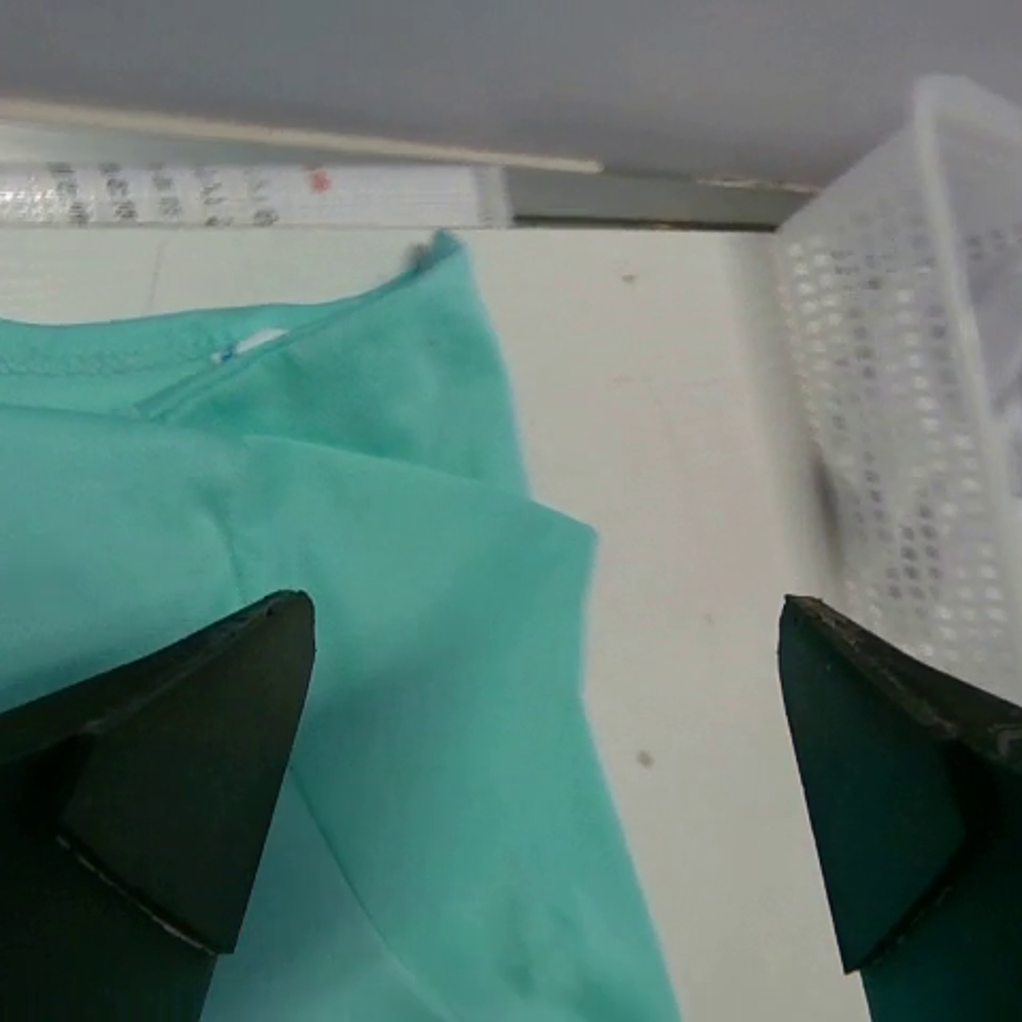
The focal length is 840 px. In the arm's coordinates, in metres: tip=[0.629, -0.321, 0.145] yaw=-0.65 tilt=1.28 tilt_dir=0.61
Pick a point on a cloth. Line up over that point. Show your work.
Cloth: pixel (126, 480)
Where the gripper would land: (263, 654)
Error right in the picture ≈ -0.040 m
Error up in the picture ≈ 0.038 m
Picture right, in the arm's axes = (cos(yaw), sin(yaw)) = (cos(-0.65), sin(-0.65)) = (0.796, -0.605)
Picture up, in the arm's axes = (-sin(yaw), cos(yaw)) = (0.605, 0.796)
Move = error right * picture right + error up * picture up = -0.040 * (0.796, -0.605) + 0.038 * (0.605, 0.796) = (-0.009, 0.054) m
New position = tip + move = (0.629, -0.321) + (-0.009, 0.054) = (0.620, -0.267) m
Length of the move = sqrt((-0.009)^2 + 0.054^2) = 0.055 m
Already lined up (within 0.02 m)? 0.055 >= 0.02, so no
